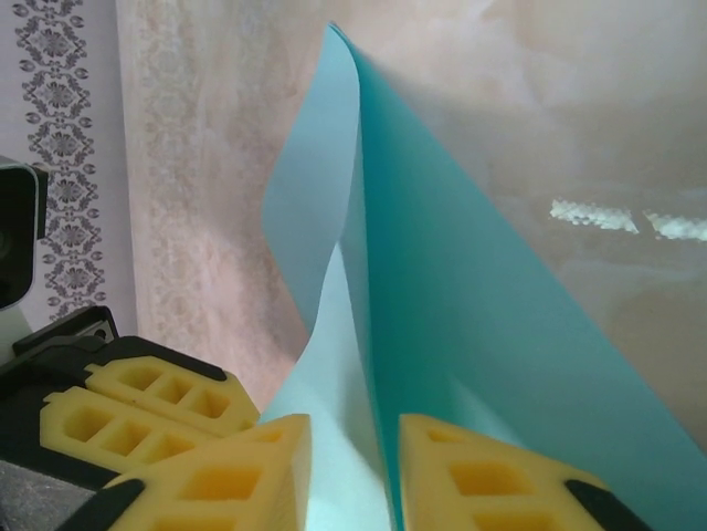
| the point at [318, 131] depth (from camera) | 0.152 m. |
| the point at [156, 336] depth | 0.459 m. |
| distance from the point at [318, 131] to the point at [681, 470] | 0.133 m. |
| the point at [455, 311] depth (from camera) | 0.106 m. |
